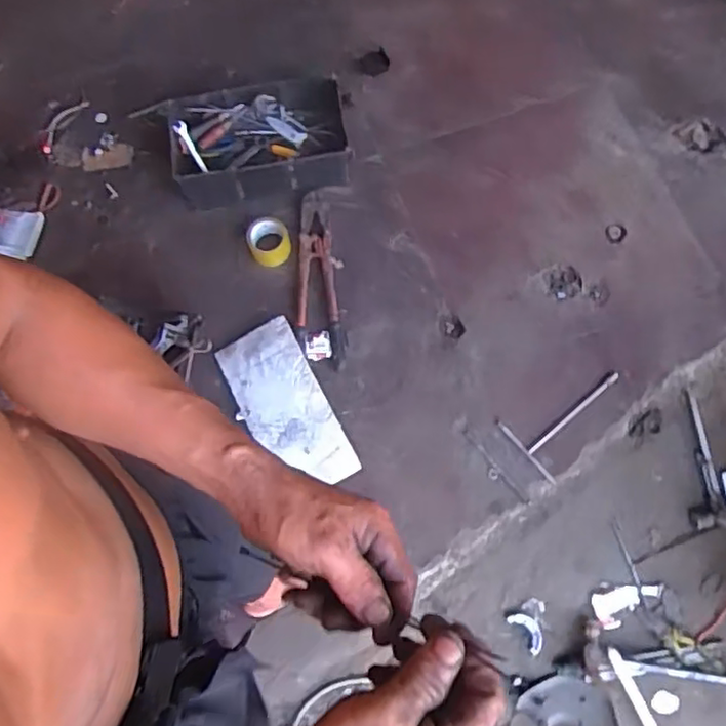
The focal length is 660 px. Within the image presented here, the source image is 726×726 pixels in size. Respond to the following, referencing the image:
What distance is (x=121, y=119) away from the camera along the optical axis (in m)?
1.758

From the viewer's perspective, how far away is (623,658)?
4.244ft

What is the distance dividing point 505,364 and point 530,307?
0.152 m

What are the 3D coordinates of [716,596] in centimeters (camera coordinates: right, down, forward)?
(71.3, 47.1, 133.8)

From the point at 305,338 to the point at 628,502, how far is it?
76.4 cm

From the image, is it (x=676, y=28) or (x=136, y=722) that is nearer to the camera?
(x=136, y=722)

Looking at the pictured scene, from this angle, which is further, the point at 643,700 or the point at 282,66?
the point at 282,66

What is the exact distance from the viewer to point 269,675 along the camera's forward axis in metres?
1.298

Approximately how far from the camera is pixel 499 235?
1.567 meters

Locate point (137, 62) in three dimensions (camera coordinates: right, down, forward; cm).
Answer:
(-62.7, -83.9, 184.8)

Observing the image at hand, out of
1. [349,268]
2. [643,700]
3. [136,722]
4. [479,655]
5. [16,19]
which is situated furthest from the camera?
[16,19]

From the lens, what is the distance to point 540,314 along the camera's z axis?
58.61 inches

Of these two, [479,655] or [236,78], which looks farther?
[236,78]

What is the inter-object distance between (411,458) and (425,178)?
27.74 inches

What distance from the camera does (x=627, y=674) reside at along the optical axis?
128.8 cm

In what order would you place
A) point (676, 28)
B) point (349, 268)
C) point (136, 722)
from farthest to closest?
point (676, 28) → point (349, 268) → point (136, 722)

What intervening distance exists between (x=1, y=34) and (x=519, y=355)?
180.4 cm

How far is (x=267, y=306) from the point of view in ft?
4.906

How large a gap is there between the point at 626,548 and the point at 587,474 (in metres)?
0.164

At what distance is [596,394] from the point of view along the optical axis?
142.3cm

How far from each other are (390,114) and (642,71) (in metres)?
0.663

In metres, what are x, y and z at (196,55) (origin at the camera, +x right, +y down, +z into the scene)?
(-0.468, -0.862, 1.861)

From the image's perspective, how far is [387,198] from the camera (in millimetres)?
1581
